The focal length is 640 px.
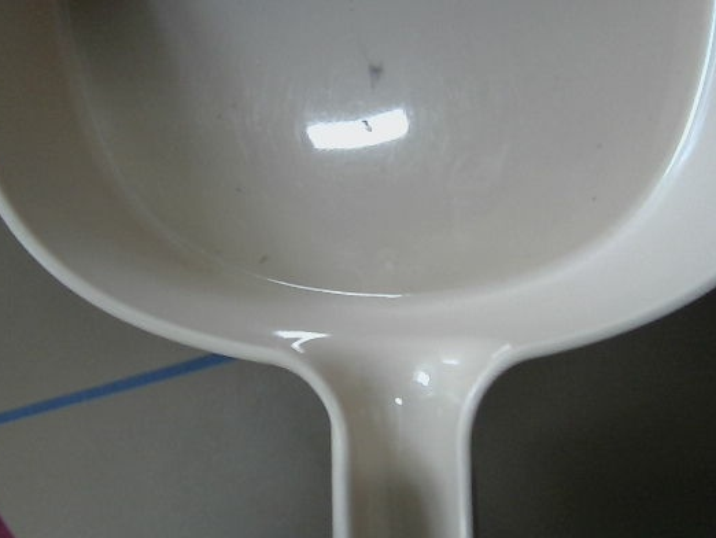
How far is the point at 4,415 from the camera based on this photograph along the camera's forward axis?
0.495 metres

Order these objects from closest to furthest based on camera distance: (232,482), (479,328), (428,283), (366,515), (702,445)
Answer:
(366,515) → (479,328) → (428,283) → (702,445) → (232,482)

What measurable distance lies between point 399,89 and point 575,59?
51 millimetres

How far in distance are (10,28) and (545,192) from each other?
15.5 centimetres

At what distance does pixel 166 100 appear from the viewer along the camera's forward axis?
18.9cm

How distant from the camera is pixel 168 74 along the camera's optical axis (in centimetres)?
18.8

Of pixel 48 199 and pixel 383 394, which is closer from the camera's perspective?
pixel 383 394

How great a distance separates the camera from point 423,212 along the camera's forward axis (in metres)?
0.186

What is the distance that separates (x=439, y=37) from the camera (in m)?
0.182

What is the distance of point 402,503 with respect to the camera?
0.135m

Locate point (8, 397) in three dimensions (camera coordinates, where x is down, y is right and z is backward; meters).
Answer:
(0.098, -0.267, -0.484)

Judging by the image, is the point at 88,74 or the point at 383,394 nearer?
the point at 383,394

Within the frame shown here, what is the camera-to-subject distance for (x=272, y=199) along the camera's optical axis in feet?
0.616

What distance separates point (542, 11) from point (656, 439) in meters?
0.354

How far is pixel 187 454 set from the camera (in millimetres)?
473

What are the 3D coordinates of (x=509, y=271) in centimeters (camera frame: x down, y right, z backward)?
(0.1, 4.3, -18.3)

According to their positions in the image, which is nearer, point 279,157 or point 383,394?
point 383,394

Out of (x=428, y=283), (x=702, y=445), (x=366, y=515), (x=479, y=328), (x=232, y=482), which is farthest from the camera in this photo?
(x=232, y=482)

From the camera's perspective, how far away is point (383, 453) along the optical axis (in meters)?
0.137

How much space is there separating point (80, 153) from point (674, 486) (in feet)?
1.465

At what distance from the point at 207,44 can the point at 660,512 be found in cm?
45.3

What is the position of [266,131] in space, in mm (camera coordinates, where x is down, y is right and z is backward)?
(-40, -27, -187)

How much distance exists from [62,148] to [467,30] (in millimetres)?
119
